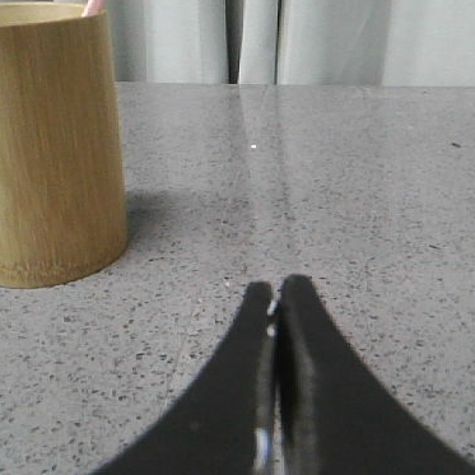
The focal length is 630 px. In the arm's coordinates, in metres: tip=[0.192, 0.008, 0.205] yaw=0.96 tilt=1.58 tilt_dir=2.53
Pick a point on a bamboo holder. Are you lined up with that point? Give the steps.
Bamboo holder: at (31, 141)
Where the gripper would land if it went straight down: below the image
Offset right in the image: about -0.116 m
Offset up in the image: about 0.166 m
Image right, in the arm's axes = (cos(yaw), sin(yaw)) = (cos(0.96), sin(0.96)) = (0.574, 0.819)
Image up, in the arm's axes = (-sin(yaw), cos(yaw)) = (-0.819, 0.574)
Move = offset right * image right + offset up * image up = -0.116 * (0.574, 0.819) + 0.166 * (-0.819, 0.574) = (-0.203, 0.000) m
New position = tip + move = (0.192, 0.008) + (-0.203, 0.000) = (-0.011, 0.008) m
Length of the move = sqrt((-0.203)^2 + 0.000^2) = 0.203 m
Lined up (within 0.02 m)? 0.203 >= 0.02, so no
